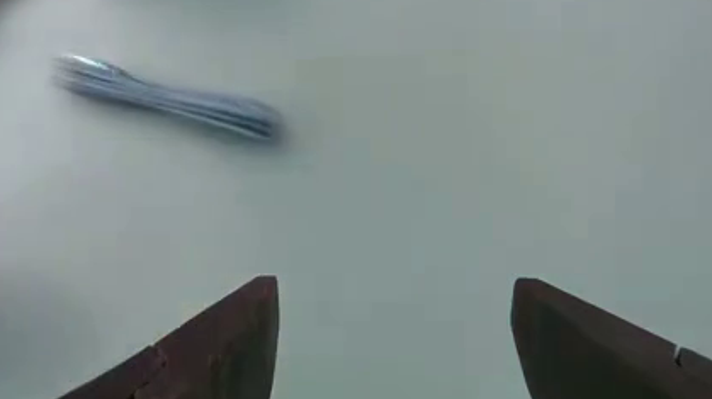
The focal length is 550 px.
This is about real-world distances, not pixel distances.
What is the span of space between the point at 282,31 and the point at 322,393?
245 mm

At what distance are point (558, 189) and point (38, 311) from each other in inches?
11.44

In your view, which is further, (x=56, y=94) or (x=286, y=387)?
(x=56, y=94)

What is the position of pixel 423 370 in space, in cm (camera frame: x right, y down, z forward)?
(3.1, 7.9, 25.4)

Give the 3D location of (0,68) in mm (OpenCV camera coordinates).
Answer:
(-269, -99, 410)

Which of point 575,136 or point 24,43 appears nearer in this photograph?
point 575,136

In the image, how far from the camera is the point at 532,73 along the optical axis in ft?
1.08

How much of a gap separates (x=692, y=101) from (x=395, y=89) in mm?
166

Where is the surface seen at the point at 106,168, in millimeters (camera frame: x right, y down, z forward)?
(-158, -19, 344)

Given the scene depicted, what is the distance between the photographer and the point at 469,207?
0.957 feet

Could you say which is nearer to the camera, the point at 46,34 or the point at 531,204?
the point at 531,204

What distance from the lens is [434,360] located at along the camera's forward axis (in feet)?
0.84

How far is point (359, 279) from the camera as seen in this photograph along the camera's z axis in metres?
0.28

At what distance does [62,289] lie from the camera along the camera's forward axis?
306 millimetres

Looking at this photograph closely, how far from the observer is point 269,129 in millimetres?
336

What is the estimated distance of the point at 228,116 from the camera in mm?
339

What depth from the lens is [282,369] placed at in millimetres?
264

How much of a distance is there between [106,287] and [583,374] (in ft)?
0.92

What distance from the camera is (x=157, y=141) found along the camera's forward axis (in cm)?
34.7

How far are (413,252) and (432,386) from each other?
0.07m

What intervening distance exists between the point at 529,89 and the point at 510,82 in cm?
1.2
